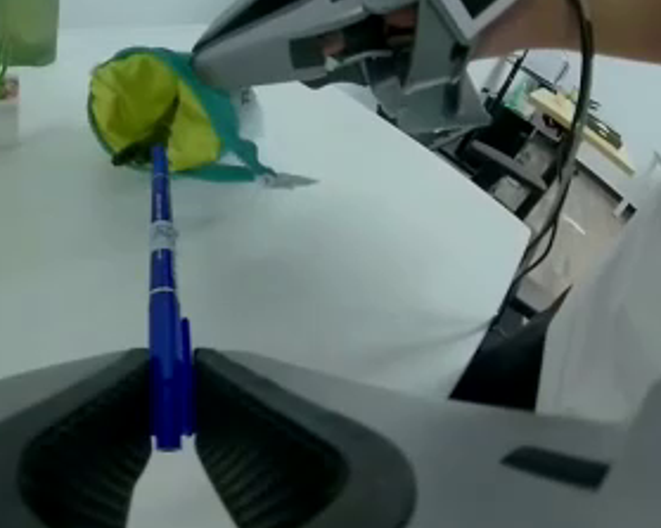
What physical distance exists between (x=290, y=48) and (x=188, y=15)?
24.00 inches

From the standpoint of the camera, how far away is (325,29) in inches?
5.77

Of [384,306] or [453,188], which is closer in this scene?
[384,306]

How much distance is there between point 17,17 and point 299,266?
36.6 cm

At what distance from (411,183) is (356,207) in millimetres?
103

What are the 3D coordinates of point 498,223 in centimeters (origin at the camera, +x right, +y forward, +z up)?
(18.9, 42.5, 3.8)

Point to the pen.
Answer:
[162, 287]

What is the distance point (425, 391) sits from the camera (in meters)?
0.234

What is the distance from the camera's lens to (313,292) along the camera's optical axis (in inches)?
9.50

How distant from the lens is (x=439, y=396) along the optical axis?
9.32 inches

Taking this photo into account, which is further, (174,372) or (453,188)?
(453,188)

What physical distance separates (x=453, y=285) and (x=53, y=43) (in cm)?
47.0

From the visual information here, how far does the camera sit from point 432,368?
0.249m

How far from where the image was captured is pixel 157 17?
51.3cm

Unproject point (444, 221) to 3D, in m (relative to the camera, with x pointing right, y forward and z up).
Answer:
(0.112, 0.373, 0.038)

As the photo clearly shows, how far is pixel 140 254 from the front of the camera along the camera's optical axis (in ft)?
0.638

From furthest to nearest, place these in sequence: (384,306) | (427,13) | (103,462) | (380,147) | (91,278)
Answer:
(380,147) → (384,306) → (91,278) → (427,13) → (103,462)

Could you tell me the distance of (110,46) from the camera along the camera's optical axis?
351 mm
